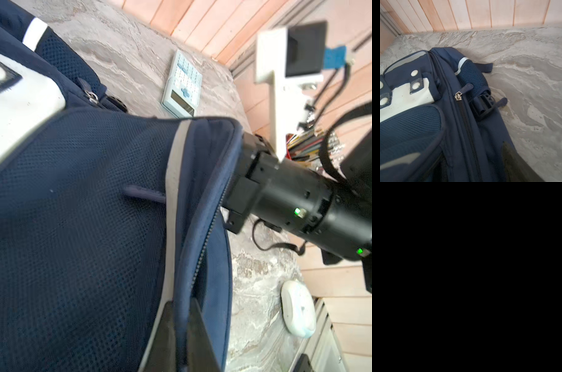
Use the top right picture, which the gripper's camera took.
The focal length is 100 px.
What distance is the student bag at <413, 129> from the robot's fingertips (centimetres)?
7.0 cm.
